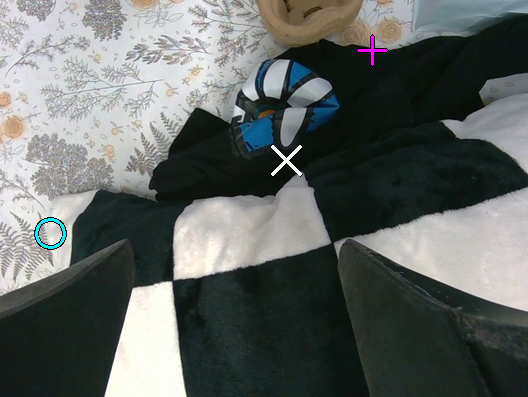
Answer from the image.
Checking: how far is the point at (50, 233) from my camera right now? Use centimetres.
The camera is separated from the point at (50, 233) by 43.7 cm.

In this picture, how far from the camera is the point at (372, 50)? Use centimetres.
The point at (372, 50) lies at roughly 41.3 cm from the camera.

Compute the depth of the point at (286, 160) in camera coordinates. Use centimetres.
The point at (286, 160) appears at a camera distance of 38.2 cm.

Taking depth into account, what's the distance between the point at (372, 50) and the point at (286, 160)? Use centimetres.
A string stretched from the point at (372, 50) to the point at (286, 160) would measure 16.3 cm.

